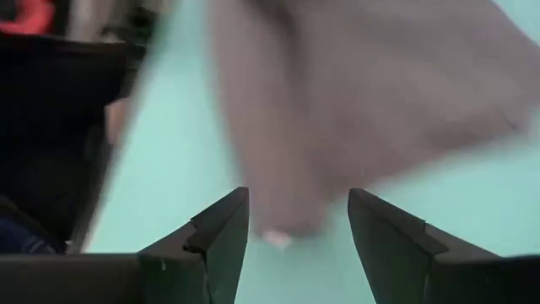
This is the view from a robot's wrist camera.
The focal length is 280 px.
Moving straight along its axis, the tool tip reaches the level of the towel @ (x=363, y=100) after 12.9 cm.
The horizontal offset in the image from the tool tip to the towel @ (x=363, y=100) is 6.5 cm right.
